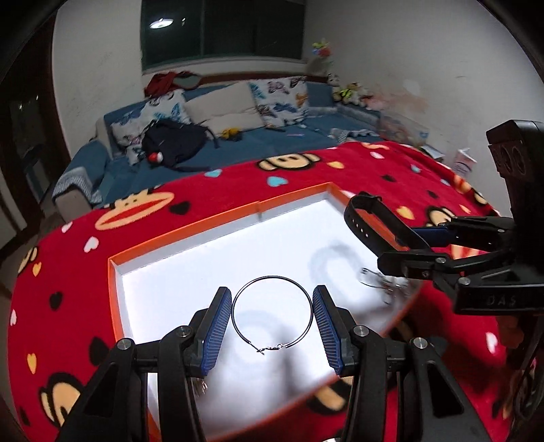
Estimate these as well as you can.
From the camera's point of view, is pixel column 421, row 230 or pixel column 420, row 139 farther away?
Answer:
pixel column 420, row 139
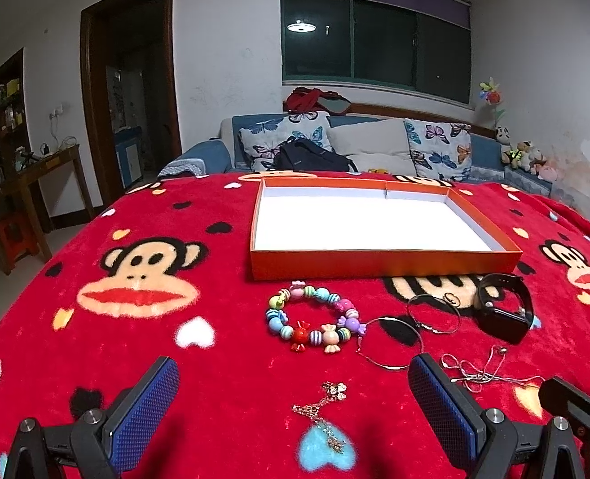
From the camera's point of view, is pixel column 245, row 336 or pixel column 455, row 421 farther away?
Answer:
pixel column 245, row 336
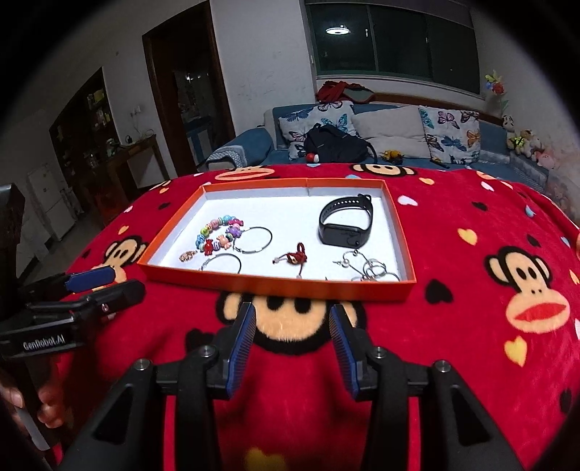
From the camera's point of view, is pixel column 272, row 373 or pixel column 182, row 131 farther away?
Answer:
pixel column 182, row 131
